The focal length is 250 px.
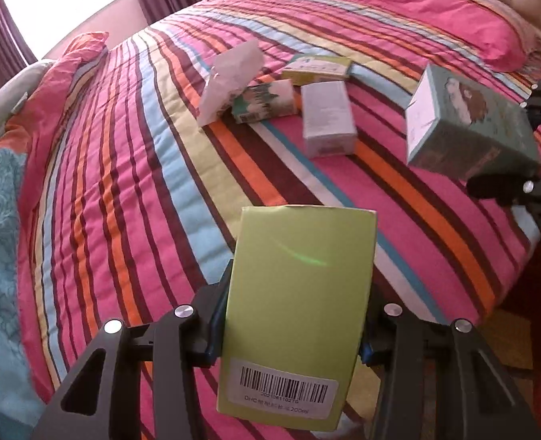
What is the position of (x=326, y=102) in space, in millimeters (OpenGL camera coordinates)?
(54, 115, -218)

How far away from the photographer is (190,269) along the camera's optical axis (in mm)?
204

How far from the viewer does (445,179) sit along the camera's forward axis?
7.29 inches

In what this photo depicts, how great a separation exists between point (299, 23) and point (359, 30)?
0.14 m

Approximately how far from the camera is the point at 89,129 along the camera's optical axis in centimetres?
39.5

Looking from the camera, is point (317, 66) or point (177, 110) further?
point (177, 110)

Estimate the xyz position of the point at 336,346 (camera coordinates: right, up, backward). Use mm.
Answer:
(21, -42, -71)

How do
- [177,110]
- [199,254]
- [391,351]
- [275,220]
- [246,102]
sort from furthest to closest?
[177,110] → [246,102] → [199,254] → [275,220] → [391,351]

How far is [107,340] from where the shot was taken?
0.196 ft

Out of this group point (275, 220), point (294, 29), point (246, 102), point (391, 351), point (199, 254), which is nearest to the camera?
point (391, 351)

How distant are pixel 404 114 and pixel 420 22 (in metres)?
0.40

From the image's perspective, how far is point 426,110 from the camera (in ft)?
0.32

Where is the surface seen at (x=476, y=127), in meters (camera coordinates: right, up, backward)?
(0.099, 0.044, -0.082)

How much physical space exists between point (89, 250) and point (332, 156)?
11.89 inches

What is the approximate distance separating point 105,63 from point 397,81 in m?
1.13

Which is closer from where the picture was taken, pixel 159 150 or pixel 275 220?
pixel 275 220

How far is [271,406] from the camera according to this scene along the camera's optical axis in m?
0.07

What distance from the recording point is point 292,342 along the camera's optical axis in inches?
2.91

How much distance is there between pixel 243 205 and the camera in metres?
0.22

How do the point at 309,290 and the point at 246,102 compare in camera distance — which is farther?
the point at 246,102

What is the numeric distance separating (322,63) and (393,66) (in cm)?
11.7

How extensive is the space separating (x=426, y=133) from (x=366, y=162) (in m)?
0.12

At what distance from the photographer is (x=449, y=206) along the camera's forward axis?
173mm
